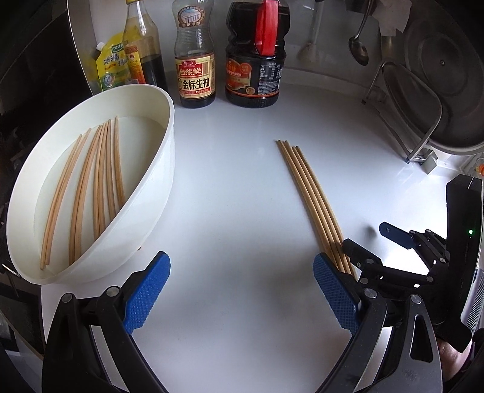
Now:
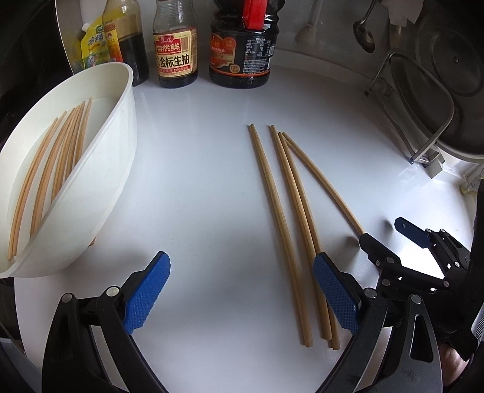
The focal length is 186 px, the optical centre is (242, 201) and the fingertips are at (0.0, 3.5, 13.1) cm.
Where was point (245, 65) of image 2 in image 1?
[259, 87]
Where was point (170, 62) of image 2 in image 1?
[192, 84]
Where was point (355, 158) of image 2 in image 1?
[355, 164]
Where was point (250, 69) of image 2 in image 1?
[264, 90]
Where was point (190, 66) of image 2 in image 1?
[210, 88]
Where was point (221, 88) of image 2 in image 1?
[237, 108]
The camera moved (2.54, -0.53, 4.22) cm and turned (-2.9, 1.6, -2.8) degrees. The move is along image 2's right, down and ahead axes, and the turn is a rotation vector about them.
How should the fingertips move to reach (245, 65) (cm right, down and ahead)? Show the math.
Same point in image 1: (259, 87)
Lens distortion: too large to triangulate
Depth ~ 21.2 cm
Right of the camera ~ 0.5 cm
Down from the camera ~ -19.4 cm
Offset = (right, down, depth) - fingertips = (0.5, -19.4, 21.2) - (0.0, 3.5, 13.1) = (0.5, -22.9, 8.1) cm
Is that point where the fingertips would close? no
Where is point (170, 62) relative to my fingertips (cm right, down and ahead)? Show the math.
Same point in image 1: (192, 84)
Lens distortion: too large to triangulate
Depth ~ 19.5 cm
Right of the camera ~ -10.3 cm
Down from the camera ~ -20.0 cm
Offset = (right, down, depth) - fingertips = (-10.3, -20.0, 19.5) - (0.0, 3.5, 13.1) = (-10.3, -23.5, 6.4) cm
Is that point where the fingertips would close? no
